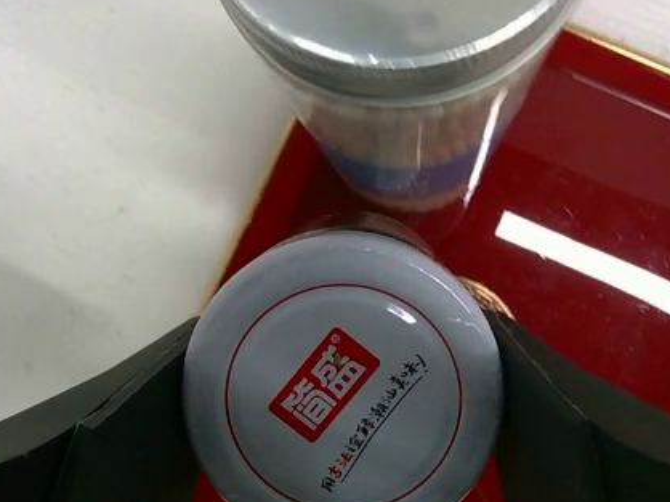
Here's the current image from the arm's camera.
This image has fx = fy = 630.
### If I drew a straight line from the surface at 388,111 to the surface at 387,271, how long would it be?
3.1 cm.

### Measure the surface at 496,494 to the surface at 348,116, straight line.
16.6 cm.

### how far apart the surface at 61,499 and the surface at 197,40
20.3 cm.

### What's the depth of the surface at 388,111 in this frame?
9.5 cm.

